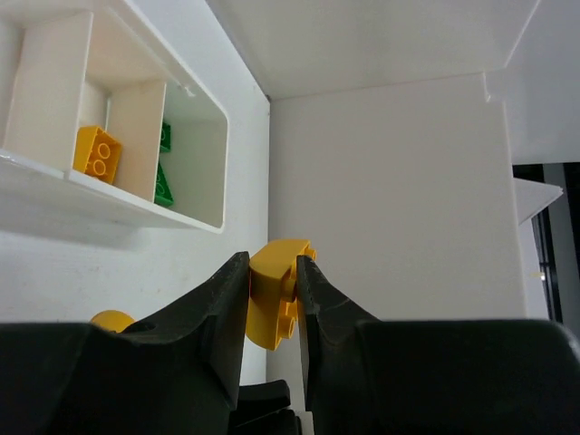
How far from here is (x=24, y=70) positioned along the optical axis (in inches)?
9.92

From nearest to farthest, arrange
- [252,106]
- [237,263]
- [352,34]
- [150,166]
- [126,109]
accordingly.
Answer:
[237,263] < [150,166] < [126,109] < [352,34] < [252,106]

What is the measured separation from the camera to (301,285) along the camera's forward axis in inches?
4.49

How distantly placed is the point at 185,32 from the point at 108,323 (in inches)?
16.81

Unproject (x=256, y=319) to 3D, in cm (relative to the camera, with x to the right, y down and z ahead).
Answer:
(-1.5, 4.0, 14.5)

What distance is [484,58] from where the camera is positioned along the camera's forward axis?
0.75 meters

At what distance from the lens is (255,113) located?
76.9 cm

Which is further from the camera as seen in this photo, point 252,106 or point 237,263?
point 252,106

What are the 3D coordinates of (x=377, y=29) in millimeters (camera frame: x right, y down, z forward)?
(162, -365, 663)

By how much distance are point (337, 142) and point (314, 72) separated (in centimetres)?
16.9

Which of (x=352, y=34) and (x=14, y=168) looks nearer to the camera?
(x=14, y=168)

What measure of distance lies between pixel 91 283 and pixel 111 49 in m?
0.20

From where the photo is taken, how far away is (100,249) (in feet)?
1.09

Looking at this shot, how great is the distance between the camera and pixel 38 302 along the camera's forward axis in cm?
27.1

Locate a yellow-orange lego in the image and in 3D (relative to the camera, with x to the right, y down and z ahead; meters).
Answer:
[272,299], at (-0.008, 0.030, 0.137)

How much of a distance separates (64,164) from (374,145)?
2.332 feet

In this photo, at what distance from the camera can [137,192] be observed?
31.0cm

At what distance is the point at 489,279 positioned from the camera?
28.48 inches
